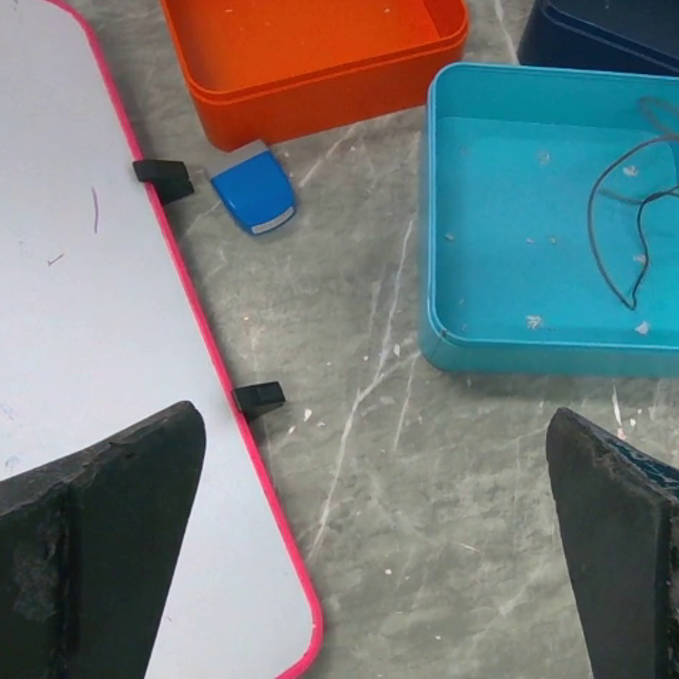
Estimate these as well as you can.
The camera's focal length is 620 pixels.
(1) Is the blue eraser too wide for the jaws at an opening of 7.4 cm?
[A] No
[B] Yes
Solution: [A] No
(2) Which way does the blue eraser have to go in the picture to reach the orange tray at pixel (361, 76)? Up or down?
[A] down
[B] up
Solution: [B] up
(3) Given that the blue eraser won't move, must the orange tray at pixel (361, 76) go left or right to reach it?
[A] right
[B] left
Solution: [B] left
